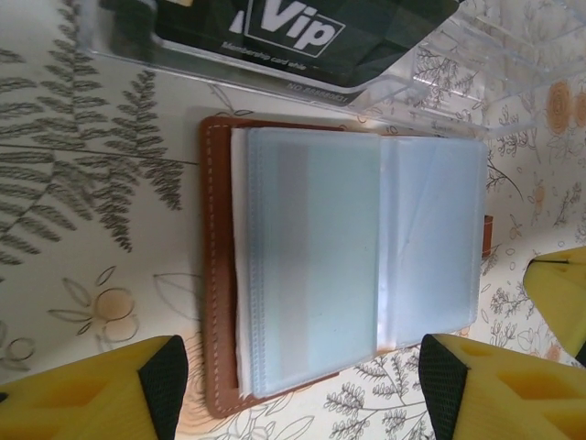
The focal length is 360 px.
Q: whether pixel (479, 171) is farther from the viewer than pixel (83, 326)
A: Yes.
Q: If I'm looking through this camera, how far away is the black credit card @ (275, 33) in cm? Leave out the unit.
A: 10
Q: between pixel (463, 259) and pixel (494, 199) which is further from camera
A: pixel (494, 199)
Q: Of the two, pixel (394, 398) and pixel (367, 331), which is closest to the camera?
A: pixel (367, 331)
